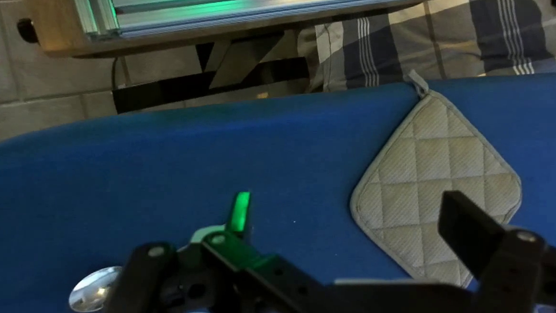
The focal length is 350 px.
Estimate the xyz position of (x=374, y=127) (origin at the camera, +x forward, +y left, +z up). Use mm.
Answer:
(433, -119, 36)

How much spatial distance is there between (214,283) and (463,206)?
0.10m

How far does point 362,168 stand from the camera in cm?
42.7

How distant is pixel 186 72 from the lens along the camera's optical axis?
46.54 inches

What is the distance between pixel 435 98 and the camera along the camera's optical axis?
45.4 cm

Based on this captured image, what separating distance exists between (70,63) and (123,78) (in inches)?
6.19

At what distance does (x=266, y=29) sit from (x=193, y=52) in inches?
28.01

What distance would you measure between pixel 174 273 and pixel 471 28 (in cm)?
78.7

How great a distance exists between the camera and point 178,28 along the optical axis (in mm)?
449

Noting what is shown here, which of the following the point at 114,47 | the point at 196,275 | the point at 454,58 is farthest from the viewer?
the point at 454,58

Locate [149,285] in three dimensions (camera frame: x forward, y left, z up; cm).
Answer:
(9.2, 3.4, -3.4)

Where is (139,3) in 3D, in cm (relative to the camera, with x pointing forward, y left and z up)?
(41.0, 16.1, 17.8)

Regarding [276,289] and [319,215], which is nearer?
[276,289]

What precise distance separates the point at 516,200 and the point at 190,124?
0.45 metres

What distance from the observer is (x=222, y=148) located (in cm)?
37.4

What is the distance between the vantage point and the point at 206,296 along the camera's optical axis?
116mm

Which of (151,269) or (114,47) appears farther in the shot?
(114,47)

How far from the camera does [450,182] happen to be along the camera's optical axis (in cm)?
45.5

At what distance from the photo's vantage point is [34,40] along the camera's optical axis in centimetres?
51.1

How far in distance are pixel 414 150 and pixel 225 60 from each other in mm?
442

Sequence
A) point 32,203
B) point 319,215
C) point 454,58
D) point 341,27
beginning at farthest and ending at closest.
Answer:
1. point 341,27
2. point 454,58
3. point 319,215
4. point 32,203

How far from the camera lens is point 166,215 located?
1.161 feet
